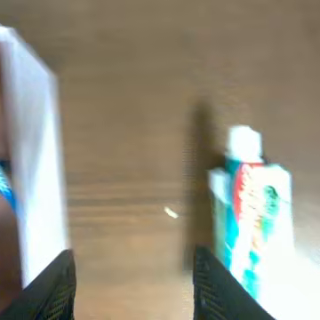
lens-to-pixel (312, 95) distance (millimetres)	275
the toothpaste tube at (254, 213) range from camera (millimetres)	220
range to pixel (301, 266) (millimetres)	268
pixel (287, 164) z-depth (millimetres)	271
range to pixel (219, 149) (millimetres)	268
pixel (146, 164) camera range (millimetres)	264
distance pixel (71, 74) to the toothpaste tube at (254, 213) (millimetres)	198
